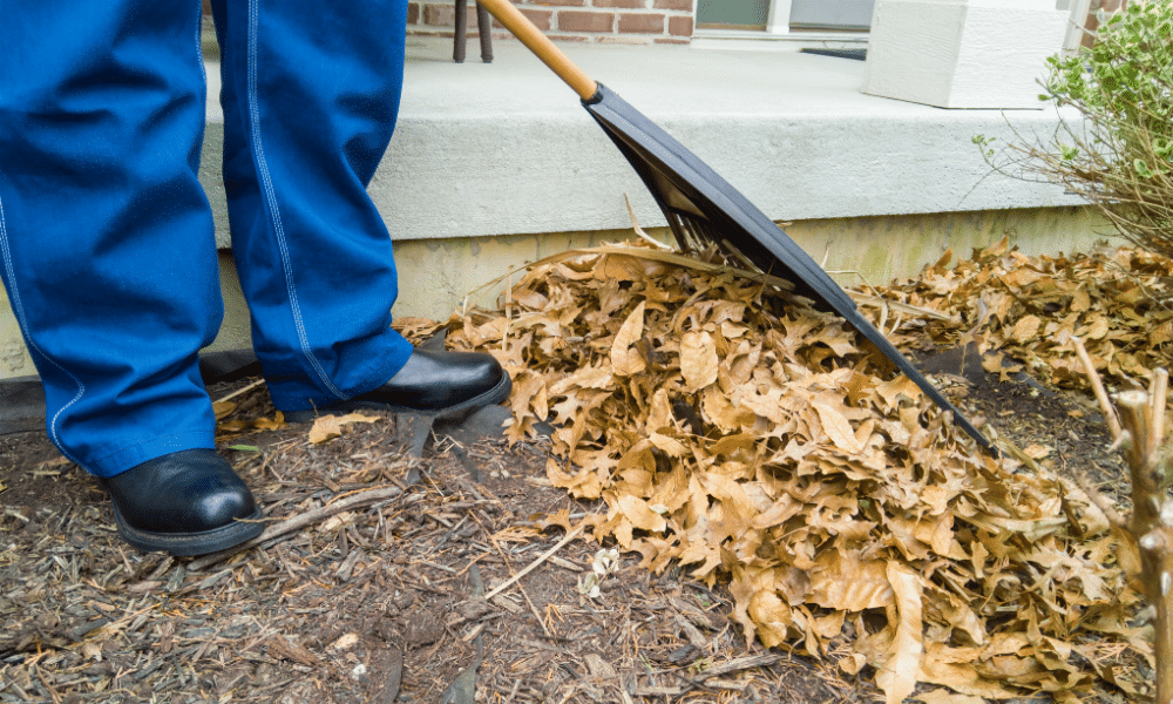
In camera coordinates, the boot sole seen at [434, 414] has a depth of 42.3in.
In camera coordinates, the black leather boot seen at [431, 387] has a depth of 42.0in.
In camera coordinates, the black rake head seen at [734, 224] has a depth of 42.5in.
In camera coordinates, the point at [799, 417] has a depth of 38.2in.
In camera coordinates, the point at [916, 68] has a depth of 56.8in.
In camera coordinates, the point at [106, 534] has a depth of 35.7in.
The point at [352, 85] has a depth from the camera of 36.9in.
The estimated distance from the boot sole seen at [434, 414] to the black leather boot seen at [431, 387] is 1.3in.
